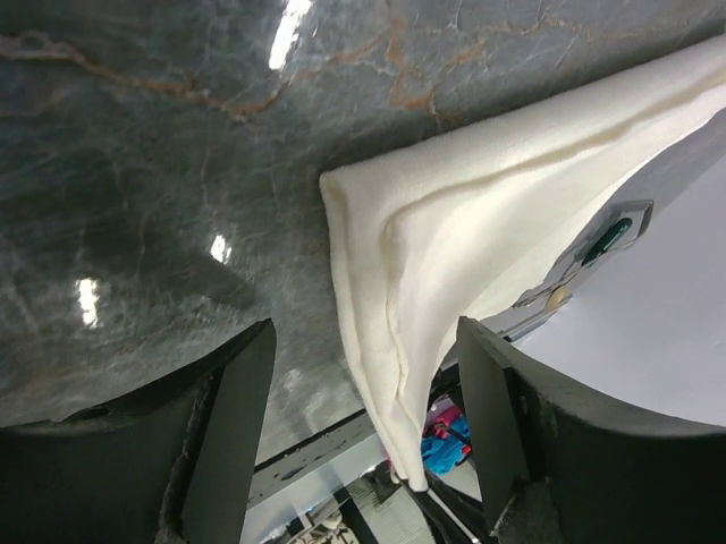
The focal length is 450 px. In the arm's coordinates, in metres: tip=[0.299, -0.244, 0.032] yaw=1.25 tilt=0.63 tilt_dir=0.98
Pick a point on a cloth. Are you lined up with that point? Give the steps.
Cloth: pixel (452, 223)
Going straight down, the gripper lands at: (342, 300)
Gap right in the picture ≈ 0.046 m
Gap up in the picture ≈ 0.009 m
Picture right, in the arm's axes = (cos(yaw), sin(yaw)) = (cos(1.25), sin(1.25)) = (0.315, 0.949)
Picture up, in the arm's axes = (-sin(yaw), cos(yaw)) = (-0.949, 0.315)
Move = gap right * picture right + gap up * picture up = 0.046 * (0.315, 0.949) + 0.009 * (-0.949, 0.315) = (0.006, 0.046) m
Goal = tip + move = (0.299, -0.244) + (0.006, 0.046) = (0.305, -0.198) m
Length of the move = sqrt(0.006^2 + 0.046^2) = 0.046 m
Lined up (within 0.02 m)? 0.046 >= 0.02, so no
